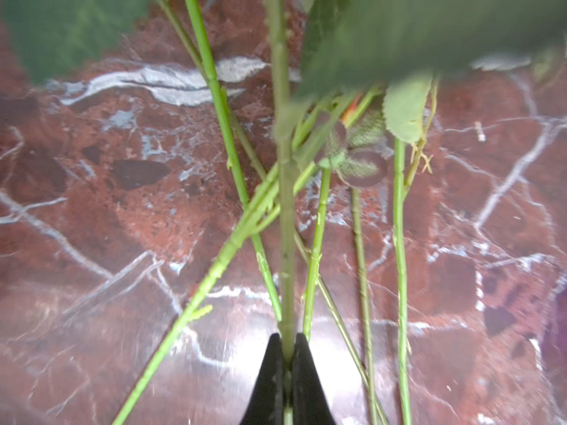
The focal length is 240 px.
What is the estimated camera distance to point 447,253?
15.7cm

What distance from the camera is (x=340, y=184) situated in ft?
0.461

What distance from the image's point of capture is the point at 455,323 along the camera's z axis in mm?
166

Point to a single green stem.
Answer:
(284, 220)

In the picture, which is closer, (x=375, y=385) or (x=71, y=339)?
(x=71, y=339)

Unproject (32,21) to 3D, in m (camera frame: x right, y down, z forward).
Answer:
(-0.114, -0.081, 0.111)

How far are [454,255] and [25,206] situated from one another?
0.818 ft

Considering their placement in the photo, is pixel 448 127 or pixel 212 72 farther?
pixel 448 127

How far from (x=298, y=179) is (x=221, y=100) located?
0.056 metres

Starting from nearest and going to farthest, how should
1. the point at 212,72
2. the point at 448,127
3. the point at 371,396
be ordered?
the point at 212,72
the point at 448,127
the point at 371,396

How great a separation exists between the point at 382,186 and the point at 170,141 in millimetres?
123

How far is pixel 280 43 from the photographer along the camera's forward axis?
0.125 meters

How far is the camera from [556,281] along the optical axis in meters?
0.172

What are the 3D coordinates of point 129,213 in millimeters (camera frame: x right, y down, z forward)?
(-82, 0, 129)

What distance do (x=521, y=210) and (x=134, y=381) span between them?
26.9cm

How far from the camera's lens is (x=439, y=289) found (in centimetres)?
16.0

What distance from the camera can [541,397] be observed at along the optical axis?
18.7cm

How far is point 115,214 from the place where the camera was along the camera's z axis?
5.06 inches
